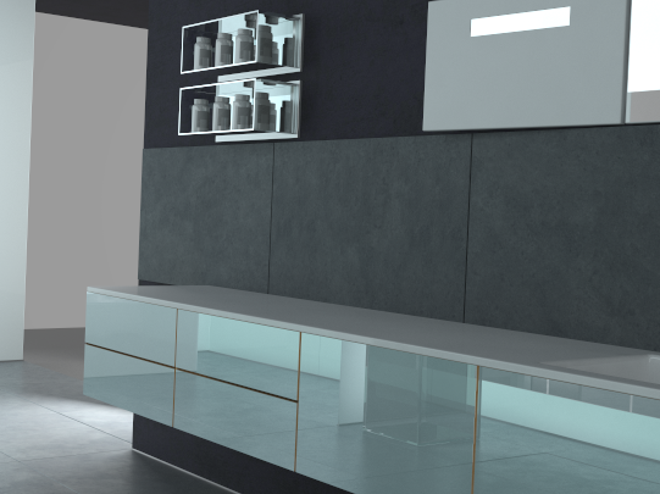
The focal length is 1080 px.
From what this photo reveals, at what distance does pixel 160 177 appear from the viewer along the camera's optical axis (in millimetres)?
6443

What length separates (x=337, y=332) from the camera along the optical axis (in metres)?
3.89

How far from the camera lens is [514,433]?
127 inches

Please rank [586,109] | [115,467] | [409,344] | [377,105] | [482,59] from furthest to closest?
[115,467] → [377,105] → [482,59] → [586,109] → [409,344]

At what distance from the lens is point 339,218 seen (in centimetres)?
507

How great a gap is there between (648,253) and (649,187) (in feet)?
0.74

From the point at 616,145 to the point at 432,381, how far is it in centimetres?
109

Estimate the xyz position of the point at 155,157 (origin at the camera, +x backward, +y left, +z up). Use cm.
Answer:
(-650, 105, 54)

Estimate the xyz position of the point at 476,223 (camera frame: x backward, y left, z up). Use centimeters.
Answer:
(-436, -59, 9)

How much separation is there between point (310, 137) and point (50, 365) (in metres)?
5.73

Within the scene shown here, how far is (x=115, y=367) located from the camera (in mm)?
5275

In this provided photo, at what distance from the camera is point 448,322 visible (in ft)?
14.4

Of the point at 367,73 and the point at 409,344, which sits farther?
the point at 367,73

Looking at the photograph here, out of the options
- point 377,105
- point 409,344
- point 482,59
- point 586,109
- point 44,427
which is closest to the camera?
point 409,344

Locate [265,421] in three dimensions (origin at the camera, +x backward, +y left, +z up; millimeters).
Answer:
(-4247, 253, -684)

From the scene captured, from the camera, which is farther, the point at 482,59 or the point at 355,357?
the point at 482,59

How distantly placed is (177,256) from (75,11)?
7495 millimetres

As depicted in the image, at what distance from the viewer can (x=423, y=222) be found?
461cm

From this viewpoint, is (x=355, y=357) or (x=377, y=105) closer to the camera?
(x=355, y=357)

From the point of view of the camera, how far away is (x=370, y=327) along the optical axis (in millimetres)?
4080

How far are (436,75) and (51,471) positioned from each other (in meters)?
3.25

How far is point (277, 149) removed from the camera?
18.0 feet

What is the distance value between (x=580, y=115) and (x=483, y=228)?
0.65 meters
